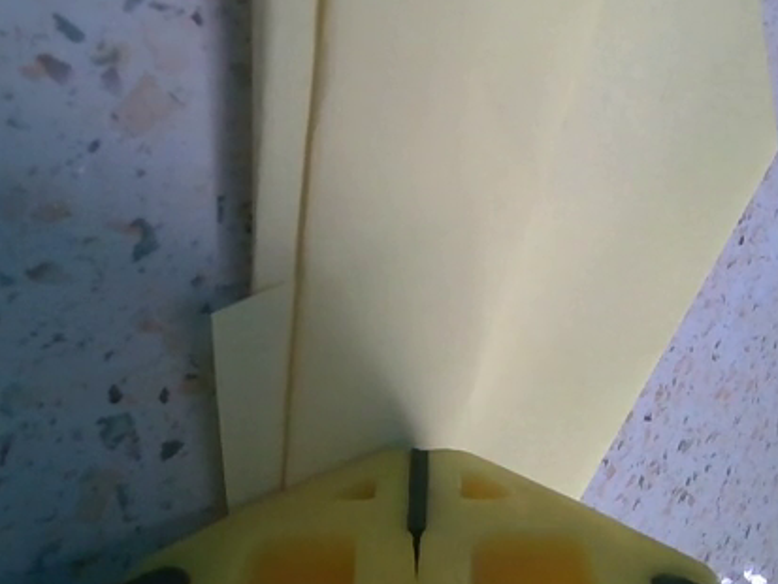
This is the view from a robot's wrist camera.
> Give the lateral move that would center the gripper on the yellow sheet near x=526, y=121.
right by 1.3 centimeters
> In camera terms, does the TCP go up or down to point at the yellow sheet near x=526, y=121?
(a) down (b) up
b
